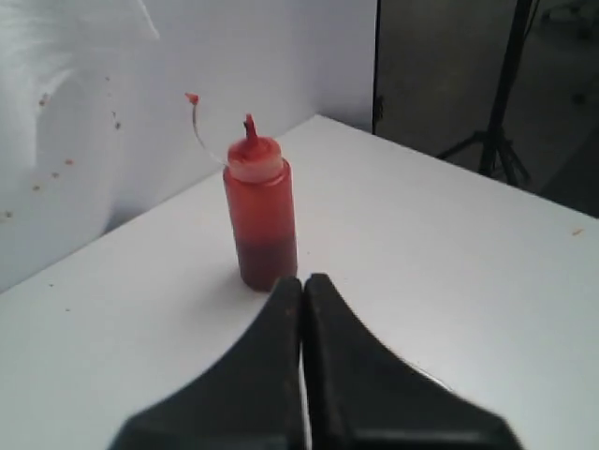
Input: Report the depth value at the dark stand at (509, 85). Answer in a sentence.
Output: It's about 1379mm away.
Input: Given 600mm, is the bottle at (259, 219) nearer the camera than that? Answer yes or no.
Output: yes
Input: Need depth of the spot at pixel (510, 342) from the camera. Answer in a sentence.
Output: It's about 456mm away.
